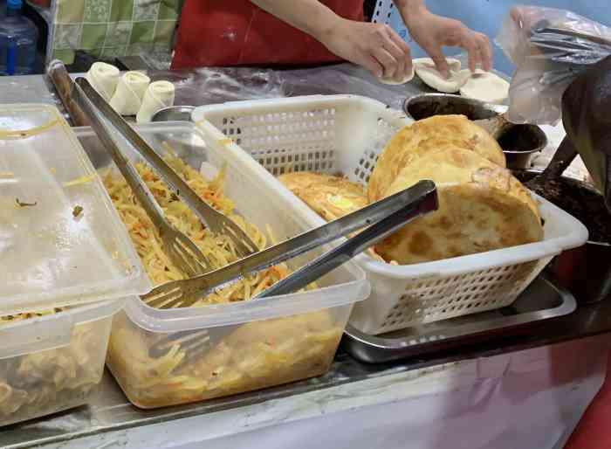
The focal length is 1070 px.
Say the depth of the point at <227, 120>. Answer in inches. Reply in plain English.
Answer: The camera is 46.5 inches from the point at <227, 120>.
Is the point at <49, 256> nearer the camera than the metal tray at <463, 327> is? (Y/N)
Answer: Y
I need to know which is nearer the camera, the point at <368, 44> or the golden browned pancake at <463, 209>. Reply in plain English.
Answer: The golden browned pancake at <463, 209> is nearer the lens.
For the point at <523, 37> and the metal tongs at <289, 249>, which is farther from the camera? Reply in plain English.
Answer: I'd go with the point at <523, 37>.
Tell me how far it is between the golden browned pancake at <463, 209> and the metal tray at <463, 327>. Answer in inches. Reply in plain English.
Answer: approx 4.5 inches
